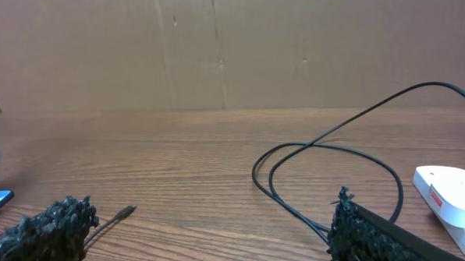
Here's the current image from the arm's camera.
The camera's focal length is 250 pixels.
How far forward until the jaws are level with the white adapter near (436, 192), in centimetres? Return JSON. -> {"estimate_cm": 14.8}
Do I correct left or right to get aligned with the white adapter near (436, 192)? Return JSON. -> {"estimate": "right"}
